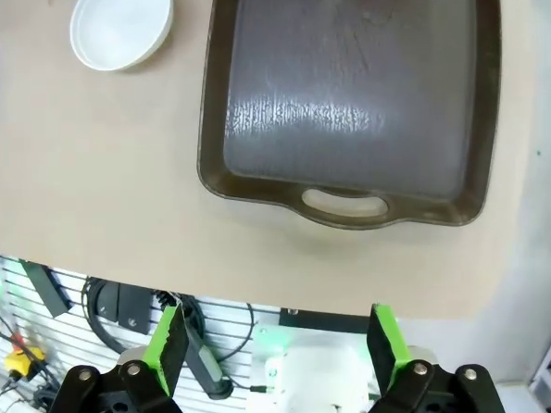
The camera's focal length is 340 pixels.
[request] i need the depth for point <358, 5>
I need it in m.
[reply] 0.283
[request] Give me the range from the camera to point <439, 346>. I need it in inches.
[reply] 55.2
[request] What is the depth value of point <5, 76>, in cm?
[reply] 32.4
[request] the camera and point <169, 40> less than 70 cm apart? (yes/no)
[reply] Yes.
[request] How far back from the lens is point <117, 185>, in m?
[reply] 0.349
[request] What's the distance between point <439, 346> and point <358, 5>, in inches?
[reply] 62.6
